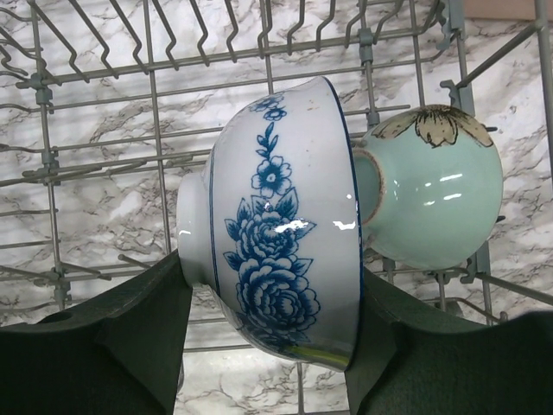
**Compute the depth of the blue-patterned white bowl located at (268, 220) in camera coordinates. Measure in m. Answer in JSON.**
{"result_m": 0.097}

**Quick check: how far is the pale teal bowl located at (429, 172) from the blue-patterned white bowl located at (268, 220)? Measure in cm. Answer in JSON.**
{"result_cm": 14.1}

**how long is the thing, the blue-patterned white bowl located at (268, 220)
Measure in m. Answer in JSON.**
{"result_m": 0.088}

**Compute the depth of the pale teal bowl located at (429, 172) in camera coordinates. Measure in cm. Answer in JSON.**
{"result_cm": 20.1}

